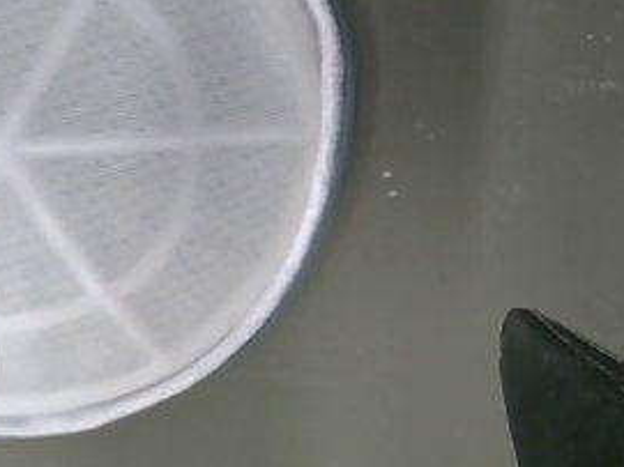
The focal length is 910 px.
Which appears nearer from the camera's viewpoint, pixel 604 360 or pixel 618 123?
pixel 604 360

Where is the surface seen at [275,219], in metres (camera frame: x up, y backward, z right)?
(0.003, -0.222, -0.009)

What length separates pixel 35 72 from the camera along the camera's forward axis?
199mm

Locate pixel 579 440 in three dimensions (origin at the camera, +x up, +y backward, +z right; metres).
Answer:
(-0.026, -0.116, 0.033)

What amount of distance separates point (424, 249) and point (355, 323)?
0.029 metres

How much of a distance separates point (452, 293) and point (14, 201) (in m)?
0.113

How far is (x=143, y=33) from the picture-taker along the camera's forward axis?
20.2 centimetres

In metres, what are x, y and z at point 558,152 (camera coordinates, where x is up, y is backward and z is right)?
(0.020, -0.223, 0.060)

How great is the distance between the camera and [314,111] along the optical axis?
0.700 ft

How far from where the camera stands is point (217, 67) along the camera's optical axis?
0.207 m

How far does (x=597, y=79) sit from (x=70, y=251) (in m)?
0.131

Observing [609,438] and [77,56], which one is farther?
[77,56]

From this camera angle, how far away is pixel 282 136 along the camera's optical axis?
8.45 inches

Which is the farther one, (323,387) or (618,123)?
(323,387)

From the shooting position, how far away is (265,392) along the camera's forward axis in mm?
258

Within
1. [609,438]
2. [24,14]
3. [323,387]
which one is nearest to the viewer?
[609,438]

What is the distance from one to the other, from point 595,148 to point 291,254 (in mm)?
78

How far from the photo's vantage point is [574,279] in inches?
9.24

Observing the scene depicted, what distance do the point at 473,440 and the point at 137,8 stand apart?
149 millimetres

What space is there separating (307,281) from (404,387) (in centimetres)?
4.1

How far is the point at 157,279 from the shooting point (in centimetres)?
22.1

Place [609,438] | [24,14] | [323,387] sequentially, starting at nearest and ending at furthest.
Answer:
1. [609,438]
2. [24,14]
3. [323,387]

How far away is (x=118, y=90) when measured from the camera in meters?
0.204
